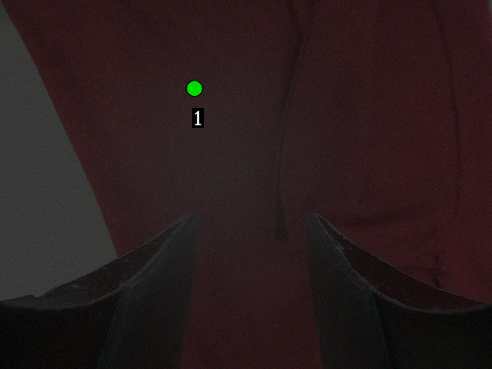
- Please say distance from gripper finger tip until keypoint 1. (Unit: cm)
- 8.5 centimetres
